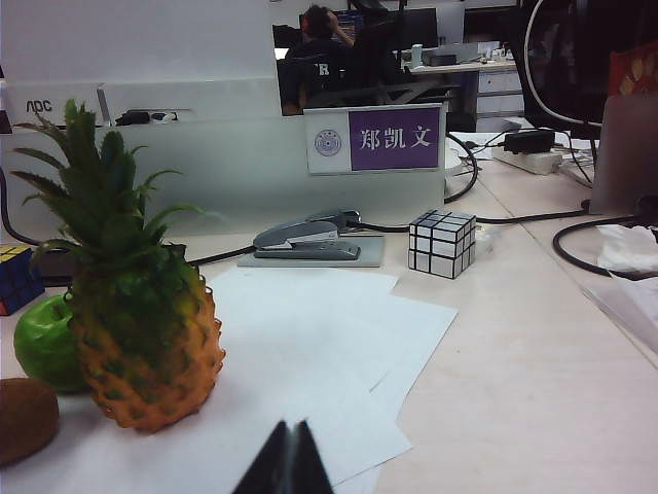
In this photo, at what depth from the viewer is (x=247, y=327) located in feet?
1.493

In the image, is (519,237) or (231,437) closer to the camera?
(231,437)

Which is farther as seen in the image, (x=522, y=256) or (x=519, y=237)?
(x=519, y=237)

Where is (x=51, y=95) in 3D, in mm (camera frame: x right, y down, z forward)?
(-498, -264, 825)

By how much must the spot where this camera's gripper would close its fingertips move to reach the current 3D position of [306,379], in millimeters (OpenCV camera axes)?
(-14, 71, 282)

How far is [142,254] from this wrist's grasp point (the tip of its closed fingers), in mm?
240

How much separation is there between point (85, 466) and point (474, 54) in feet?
13.873

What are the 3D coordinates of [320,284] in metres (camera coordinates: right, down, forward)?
(-0.017, 0.044, 0.526)

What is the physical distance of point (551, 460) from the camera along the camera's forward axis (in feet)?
0.959

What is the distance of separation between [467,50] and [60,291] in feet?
13.193

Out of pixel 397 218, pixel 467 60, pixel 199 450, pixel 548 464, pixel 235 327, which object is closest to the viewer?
pixel 548 464

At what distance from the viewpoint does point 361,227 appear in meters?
0.661

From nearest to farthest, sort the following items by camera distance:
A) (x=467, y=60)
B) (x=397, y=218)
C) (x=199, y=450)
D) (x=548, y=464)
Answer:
(x=548, y=464) → (x=199, y=450) → (x=397, y=218) → (x=467, y=60)

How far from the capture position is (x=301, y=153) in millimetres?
640

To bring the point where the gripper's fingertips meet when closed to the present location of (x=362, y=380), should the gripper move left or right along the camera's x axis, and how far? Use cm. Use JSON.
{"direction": "right", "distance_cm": 3.1}

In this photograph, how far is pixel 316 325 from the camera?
0.448 meters

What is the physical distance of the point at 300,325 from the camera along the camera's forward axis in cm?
45.0

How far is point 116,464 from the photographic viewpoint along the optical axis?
12.33 inches

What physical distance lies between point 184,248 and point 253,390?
13.13 inches

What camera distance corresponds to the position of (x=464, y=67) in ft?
12.229

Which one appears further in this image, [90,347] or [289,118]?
[289,118]

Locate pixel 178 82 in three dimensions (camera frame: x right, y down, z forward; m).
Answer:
(-0.250, -0.259, 0.749)

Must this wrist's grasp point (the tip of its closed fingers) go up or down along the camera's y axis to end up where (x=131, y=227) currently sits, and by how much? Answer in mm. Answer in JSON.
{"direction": "up", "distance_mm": 48}

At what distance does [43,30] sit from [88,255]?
67.8cm

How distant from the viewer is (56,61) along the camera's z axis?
2.591 ft

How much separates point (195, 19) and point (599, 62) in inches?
24.79

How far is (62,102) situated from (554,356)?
0.863 m
